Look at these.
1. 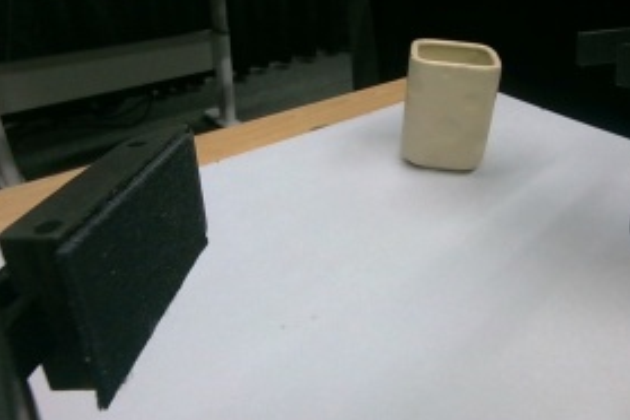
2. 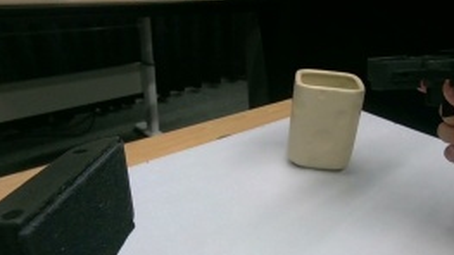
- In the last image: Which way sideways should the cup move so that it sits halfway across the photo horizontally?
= left
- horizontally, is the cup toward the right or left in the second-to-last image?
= right
